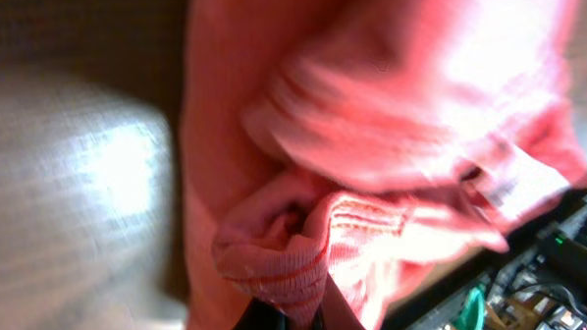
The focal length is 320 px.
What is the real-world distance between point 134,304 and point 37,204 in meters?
0.07

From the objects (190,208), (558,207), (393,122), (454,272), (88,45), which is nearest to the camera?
(88,45)

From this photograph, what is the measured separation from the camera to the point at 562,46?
0.800 feet

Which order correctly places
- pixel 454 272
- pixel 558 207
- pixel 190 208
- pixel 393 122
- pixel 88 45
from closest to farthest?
pixel 88 45 → pixel 393 122 → pixel 190 208 → pixel 454 272 → pixel 558 207

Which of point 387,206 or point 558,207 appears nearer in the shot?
point 387,206

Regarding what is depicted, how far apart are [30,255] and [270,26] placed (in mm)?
123

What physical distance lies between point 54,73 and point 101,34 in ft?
0.06

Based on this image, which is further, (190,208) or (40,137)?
(190,208)

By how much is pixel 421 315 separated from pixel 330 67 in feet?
0.99

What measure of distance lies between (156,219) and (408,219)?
0.11 m

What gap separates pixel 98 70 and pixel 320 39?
7.7cm

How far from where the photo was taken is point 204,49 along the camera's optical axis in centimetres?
11.4

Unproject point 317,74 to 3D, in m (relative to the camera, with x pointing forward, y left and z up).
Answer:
(0.114, -0.009, 0.032)

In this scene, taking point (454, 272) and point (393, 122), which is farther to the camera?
point (454, 272)

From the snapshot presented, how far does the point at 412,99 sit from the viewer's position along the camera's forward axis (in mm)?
115

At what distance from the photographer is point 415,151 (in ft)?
0.40

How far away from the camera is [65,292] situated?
0.13 metres

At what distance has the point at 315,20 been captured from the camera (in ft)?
0.41

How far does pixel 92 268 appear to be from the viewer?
0.432 ft

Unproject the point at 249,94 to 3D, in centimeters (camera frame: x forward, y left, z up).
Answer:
(12.7, 1.7, 2.8)

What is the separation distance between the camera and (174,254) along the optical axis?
0.488ft

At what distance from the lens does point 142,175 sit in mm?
124

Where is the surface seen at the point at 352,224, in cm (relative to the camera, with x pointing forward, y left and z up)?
(13.7, -2.6, -2.6)
